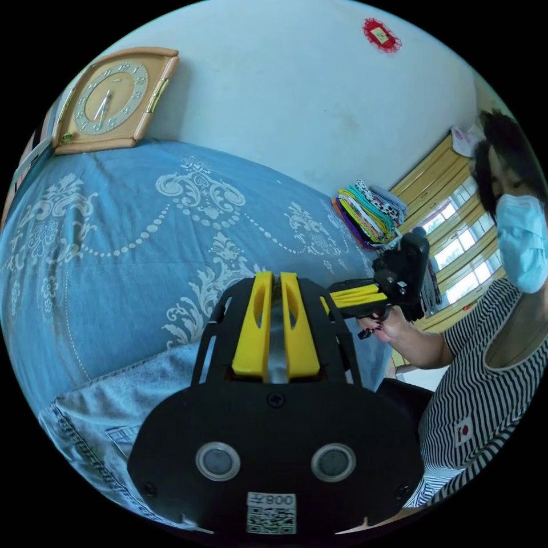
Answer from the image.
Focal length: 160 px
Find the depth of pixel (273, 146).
73.7 centimetres
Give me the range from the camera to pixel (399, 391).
40.6 centimetres
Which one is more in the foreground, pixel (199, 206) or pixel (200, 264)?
pixel (200, 264)
